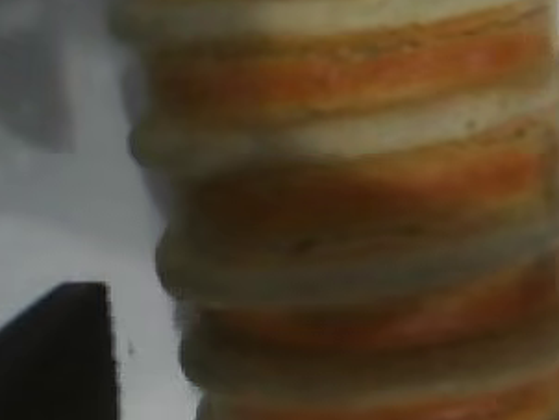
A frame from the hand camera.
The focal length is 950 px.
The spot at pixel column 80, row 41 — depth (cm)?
~16.4 cm

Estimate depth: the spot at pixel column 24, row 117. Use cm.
~17.0 cm

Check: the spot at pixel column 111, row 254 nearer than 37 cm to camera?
yes

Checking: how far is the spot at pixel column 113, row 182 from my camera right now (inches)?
~6.7 in

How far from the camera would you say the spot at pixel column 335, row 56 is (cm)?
~10.5 cm

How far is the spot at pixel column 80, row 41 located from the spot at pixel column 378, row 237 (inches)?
~3.0 in

